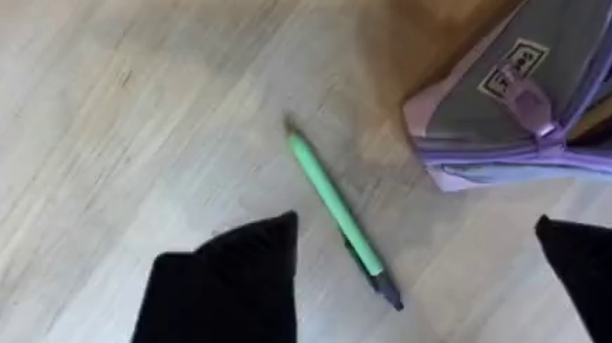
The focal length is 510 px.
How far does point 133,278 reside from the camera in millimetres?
339

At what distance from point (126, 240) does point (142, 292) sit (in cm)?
3.7

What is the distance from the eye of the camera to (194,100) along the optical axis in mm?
331

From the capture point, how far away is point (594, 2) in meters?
0.276

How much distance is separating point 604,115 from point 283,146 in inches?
7.93

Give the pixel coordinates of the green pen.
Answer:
(342, 219)

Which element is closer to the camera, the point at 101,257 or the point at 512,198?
the point at 101,257

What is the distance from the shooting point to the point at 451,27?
0.345 meters

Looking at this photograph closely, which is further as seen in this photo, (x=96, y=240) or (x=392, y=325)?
(x=392, y=325)

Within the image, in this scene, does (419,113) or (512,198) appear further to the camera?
(512,198)

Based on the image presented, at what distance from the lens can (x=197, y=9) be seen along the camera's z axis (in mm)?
325

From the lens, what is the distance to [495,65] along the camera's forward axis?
304 mm

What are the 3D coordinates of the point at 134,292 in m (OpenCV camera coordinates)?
(-0.115, 0.082, 0.340)

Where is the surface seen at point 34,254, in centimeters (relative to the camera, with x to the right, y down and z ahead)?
(-17.6, 5.4, 33.0)

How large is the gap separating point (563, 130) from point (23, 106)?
0.309m

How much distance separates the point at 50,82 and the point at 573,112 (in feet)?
0.977

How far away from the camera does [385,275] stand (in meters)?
0.355

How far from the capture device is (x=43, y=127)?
0.322 m
